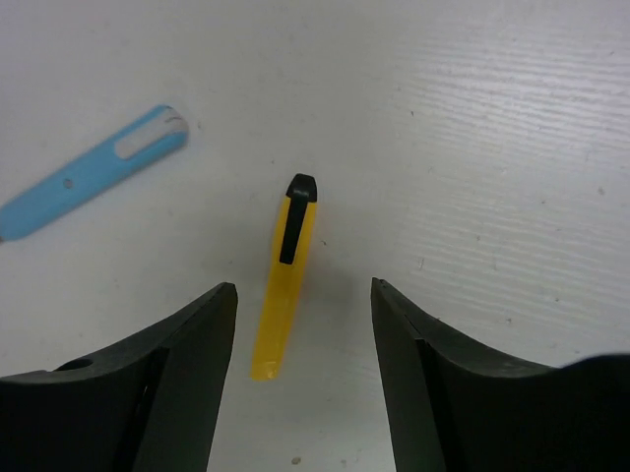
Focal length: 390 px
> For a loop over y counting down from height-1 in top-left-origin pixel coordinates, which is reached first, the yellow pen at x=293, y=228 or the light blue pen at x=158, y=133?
The yellow pen.
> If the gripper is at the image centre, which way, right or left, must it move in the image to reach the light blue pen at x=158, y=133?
Left.
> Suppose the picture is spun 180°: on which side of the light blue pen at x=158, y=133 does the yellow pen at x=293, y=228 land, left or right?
Left.
